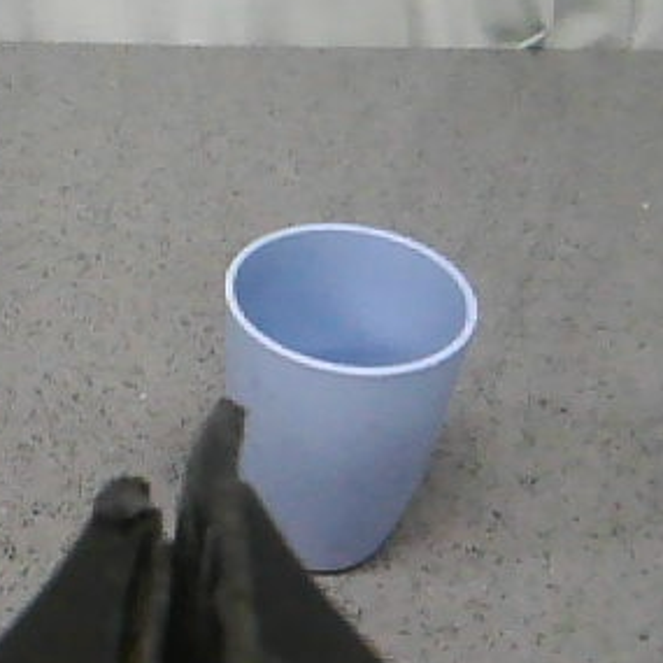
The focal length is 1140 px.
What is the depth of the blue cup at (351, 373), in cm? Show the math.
Real size ≈ 11.6 cm
Edges: (351, 226), (351, 564)
Size in the image = 564 − 226 = 338 px
Distance from the camera = focal length × real size / size in the image = 1140 × 11.6 / 338 = 39.1 cm
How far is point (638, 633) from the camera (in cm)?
38.6
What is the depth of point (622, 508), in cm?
43.2
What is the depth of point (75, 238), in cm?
56.5
